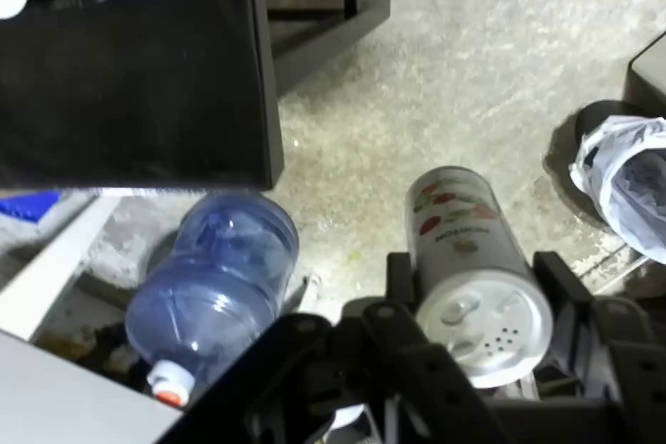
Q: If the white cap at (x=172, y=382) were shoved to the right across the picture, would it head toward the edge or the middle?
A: the middle
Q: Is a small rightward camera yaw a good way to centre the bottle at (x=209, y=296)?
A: no
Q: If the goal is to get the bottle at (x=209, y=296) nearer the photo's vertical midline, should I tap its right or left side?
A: left
